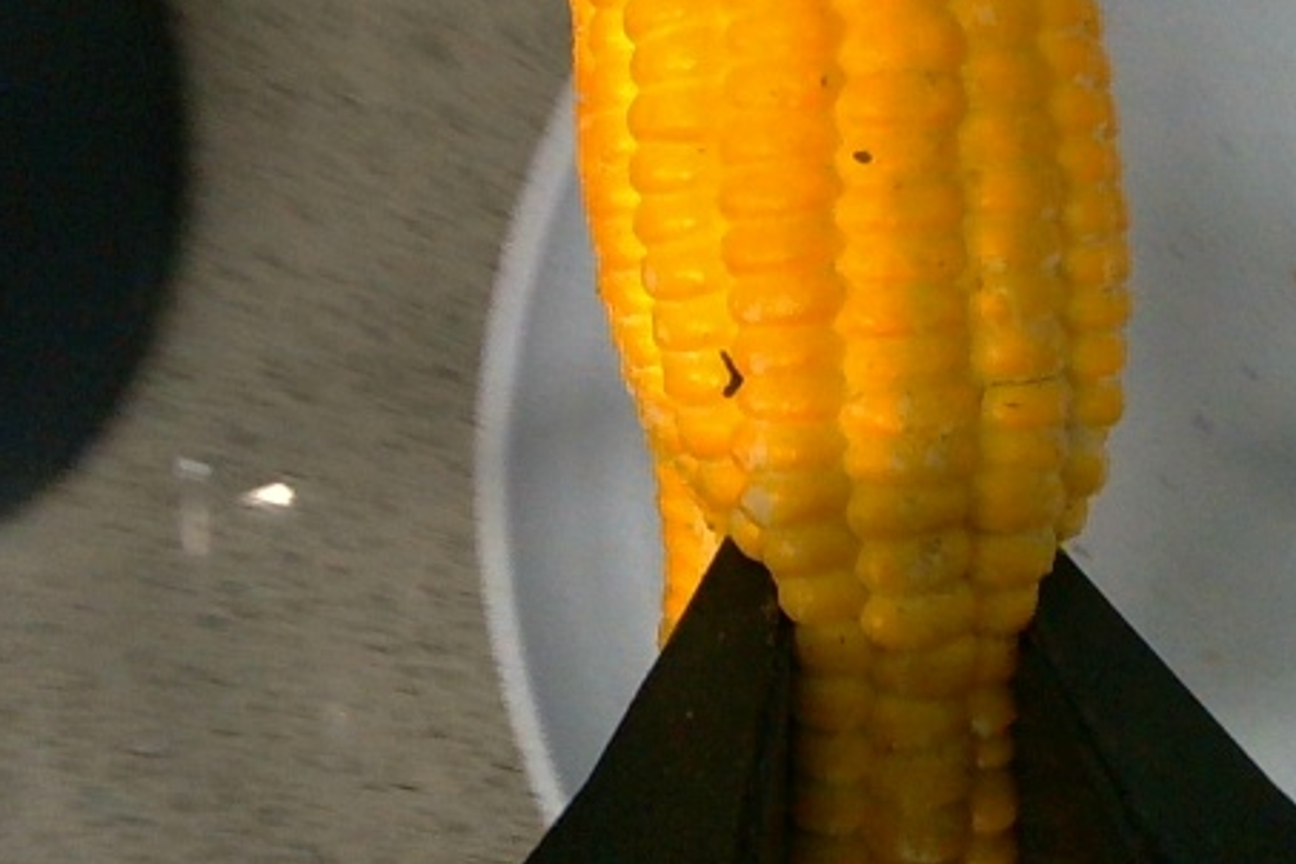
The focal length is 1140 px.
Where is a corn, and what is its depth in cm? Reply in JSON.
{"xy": [848, 147], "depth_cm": 7.9}
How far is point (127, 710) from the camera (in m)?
0.233
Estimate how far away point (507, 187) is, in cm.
20.8
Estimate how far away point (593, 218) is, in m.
0.091
